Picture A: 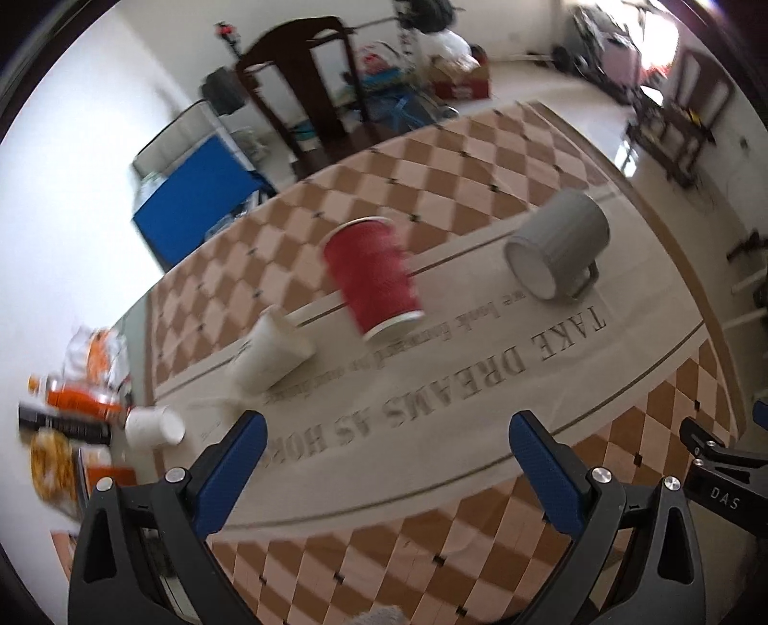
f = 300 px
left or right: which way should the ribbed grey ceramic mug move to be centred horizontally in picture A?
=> Left
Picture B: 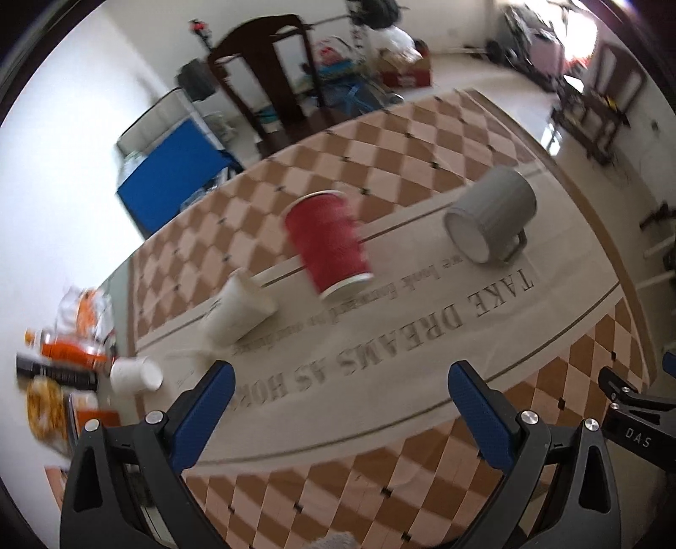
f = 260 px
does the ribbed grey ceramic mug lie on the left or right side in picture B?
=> Right
